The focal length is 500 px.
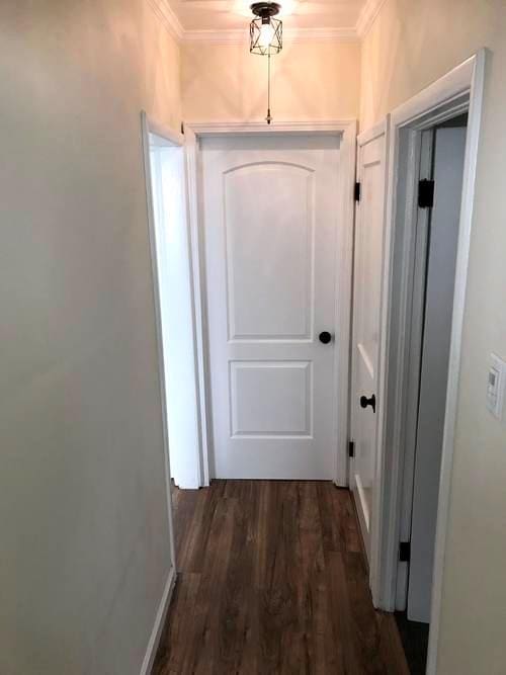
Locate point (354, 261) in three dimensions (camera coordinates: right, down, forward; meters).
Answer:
(0.55, -0.41, 2.73)

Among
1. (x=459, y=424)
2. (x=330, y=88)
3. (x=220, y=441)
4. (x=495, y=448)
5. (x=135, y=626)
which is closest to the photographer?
(x=495, y=448)

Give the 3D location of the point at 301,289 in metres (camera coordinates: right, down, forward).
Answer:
(0.28, -0.27, 2.90)

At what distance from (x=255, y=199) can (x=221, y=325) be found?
0.74m

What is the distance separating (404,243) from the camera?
179 cm

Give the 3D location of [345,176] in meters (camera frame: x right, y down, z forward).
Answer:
(0.49, -0.85, 2.67)

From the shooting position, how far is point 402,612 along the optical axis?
2166mm

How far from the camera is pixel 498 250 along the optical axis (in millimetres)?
996

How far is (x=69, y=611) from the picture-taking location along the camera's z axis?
1.20 meters

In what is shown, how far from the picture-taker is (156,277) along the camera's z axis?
2047 mm

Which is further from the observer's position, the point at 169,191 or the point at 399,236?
the point at 169,191

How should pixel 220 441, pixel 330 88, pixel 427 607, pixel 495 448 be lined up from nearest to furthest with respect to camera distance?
1. pixel 495 448
2. pixel 427 607
3. pixel 330 88
4. pixel 220 441

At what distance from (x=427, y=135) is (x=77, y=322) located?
129 cm

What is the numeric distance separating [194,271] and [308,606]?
1768mm

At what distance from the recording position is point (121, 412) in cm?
160

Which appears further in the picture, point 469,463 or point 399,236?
point 399,236

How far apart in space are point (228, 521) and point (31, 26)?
2486mm

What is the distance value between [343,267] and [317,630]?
1758 mm

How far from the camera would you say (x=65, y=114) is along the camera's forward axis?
118 cm

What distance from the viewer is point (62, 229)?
1156 mm

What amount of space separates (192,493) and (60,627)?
1979 mm

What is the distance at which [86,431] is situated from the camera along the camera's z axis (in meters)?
1.30

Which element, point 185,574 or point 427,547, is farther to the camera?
point 185,574
